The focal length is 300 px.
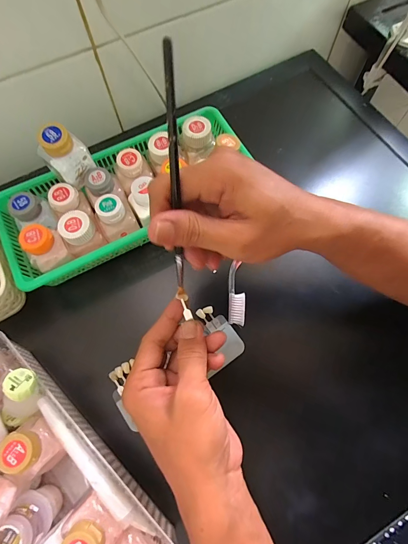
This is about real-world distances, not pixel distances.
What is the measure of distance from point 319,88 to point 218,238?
42.2 cm

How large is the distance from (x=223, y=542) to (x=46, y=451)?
7.06 inches

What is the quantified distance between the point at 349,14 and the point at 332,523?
65.4 cm

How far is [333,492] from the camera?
0.987 ft

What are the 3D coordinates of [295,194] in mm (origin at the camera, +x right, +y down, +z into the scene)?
(67, -56, 222)

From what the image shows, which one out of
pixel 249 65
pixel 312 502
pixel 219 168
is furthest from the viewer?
pixel 249 65

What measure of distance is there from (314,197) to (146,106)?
1.133 feet

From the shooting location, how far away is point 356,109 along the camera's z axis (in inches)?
18.00

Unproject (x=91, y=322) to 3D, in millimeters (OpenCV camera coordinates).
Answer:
(-149, 67, 401)

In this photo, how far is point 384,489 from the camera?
0.985ft

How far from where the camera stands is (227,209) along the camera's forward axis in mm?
214

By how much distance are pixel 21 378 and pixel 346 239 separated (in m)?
0.294

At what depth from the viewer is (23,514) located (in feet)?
0.818

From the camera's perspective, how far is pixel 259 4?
408 mm

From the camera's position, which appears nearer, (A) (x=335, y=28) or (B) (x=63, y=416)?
(B) (x=63, y=416)

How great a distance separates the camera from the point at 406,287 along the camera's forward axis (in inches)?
10.91

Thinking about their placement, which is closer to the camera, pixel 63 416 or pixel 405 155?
pixel 63 416

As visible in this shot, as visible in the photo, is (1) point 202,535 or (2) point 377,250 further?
(2) point 377,250

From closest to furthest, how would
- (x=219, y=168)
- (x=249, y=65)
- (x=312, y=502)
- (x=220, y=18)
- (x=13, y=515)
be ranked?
(x=219, y=168) < (x=13, y=515) < (x=312, y=502) < (x=220, y=18) < (x=249, y=65)

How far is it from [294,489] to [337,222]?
266 millimetres

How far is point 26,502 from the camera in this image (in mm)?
261

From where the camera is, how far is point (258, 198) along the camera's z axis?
0.201 metres

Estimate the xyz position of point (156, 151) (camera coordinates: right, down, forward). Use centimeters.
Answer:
(-5.6, -14.1, 35.4)
